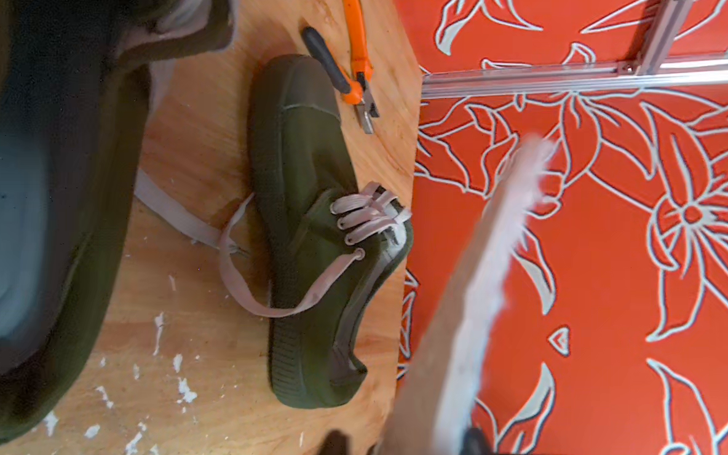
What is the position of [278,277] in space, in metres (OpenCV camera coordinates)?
(-0.061, 0.034, 0.315)

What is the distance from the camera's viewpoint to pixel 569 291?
673mm

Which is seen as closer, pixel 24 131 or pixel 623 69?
pixel 24 131

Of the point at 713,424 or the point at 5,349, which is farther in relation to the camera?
the point at 713,424

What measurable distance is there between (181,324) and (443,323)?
20.4 cm

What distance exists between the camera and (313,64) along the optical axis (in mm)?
316

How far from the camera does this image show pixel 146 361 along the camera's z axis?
237mm

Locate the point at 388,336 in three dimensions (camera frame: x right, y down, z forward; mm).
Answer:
(41, 153, 633)

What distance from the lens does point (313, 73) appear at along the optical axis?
314 millimetres

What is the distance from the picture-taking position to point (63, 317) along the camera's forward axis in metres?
0.149

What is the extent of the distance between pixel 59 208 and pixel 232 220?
137mm

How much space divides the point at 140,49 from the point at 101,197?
0.162ft

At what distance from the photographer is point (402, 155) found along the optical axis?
666 millimetres

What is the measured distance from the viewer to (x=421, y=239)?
78.7 centimetres

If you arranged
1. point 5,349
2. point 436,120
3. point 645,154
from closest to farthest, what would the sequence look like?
point 5,349, point 645,154, point 436,120

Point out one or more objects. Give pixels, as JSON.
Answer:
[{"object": "insole", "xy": [474, 305]}]

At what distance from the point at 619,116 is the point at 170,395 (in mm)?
778

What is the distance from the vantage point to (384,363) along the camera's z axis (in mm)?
622
